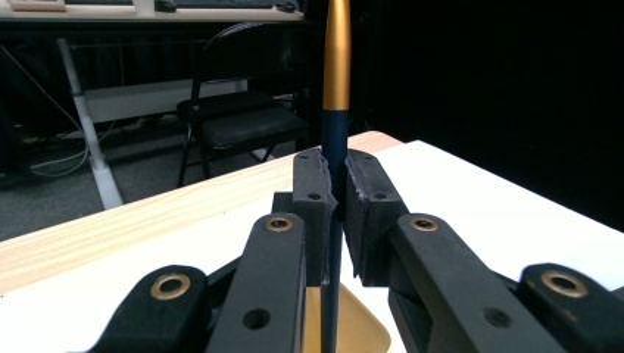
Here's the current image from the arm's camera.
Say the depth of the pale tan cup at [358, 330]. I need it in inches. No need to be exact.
6
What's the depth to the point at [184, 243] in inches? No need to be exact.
13
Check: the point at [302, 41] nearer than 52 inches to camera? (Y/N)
Y
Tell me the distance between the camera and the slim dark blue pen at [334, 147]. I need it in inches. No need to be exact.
4
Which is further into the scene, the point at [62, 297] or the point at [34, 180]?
point at [34, 180]
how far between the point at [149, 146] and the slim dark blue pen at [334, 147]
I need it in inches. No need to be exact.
77
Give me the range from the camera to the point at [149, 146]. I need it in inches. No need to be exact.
71
